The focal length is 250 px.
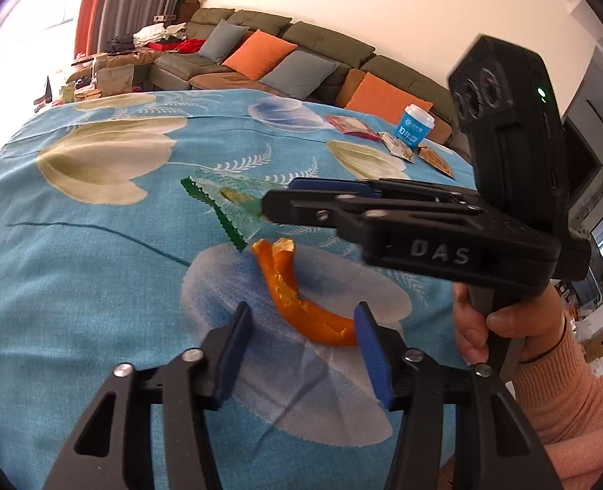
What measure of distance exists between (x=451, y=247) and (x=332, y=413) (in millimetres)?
95

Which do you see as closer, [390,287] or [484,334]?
[484,334]

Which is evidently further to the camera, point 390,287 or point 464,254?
point 390,287

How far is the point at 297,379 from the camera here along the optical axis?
108 millimetres

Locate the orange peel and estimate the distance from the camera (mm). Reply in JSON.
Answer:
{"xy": [293, 294], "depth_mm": 127}

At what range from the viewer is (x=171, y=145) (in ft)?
0.590

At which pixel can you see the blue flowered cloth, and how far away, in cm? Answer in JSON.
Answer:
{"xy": [100, 267], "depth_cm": 10.2}

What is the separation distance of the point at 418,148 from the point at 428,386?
1.420 feet

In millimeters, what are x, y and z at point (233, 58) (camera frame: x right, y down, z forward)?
(-499, -1347, 1360)

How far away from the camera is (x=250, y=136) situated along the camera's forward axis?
22.9cm

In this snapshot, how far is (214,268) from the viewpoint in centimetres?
13.1

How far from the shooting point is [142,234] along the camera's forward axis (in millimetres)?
126

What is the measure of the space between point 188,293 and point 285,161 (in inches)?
6.02

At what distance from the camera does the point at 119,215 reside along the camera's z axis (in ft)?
0.413

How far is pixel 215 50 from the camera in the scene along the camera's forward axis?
54.97 inches

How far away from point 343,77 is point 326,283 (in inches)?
58.69

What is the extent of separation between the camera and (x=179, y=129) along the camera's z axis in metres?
0.201

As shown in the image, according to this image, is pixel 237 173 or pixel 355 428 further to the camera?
pixel 237 173

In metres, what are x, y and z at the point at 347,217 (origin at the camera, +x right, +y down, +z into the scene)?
(0.017, -0.010, 0.089)
